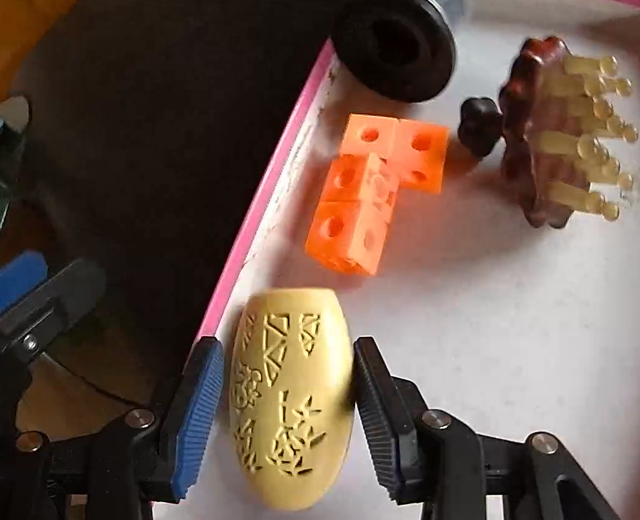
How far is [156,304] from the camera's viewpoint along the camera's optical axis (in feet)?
0.58

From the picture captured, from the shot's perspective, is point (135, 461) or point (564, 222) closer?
point (135, 461)

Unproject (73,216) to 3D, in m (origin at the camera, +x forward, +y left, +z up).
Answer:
(0.229, 0.176, 0.030)

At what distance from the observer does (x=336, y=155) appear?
165mm

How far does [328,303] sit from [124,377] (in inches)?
4.77

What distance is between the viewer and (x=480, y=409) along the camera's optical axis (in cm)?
11.3

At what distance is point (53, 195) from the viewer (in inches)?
9.94

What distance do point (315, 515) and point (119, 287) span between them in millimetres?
153

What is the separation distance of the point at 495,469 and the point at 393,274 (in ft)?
0.27

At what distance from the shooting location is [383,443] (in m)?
0.08

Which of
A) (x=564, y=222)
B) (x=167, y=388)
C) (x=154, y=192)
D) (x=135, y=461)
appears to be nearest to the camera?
(x=135, y=461)

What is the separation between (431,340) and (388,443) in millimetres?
56

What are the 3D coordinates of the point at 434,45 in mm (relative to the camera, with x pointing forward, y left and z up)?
(128, -47, 84)

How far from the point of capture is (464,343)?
122mm

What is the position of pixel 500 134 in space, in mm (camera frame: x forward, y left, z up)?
(126, -69, 46)

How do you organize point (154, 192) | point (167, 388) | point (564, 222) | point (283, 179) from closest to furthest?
point (167, 388) < point (564, 222) < point (283, 179) < point (154, 192)

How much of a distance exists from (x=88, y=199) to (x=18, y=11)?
731 millimetres

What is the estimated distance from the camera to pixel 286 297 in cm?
11.8

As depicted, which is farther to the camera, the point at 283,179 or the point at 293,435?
the point at 283,179

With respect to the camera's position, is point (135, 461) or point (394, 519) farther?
point (394, 519)

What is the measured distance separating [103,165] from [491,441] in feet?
0.91

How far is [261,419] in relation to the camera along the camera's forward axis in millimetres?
103

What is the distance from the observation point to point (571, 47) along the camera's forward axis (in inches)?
5.69
